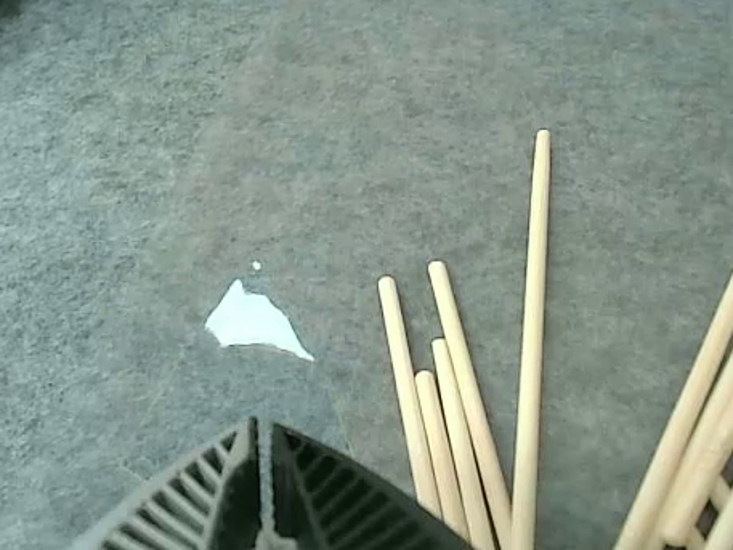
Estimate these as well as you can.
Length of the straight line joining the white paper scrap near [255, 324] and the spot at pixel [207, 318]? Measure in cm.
1.7

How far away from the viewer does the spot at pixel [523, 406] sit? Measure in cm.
20.7

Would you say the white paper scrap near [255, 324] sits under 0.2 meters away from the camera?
nope

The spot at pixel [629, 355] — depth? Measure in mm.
215

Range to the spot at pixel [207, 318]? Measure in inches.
9.5

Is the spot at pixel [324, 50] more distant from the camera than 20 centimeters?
yep

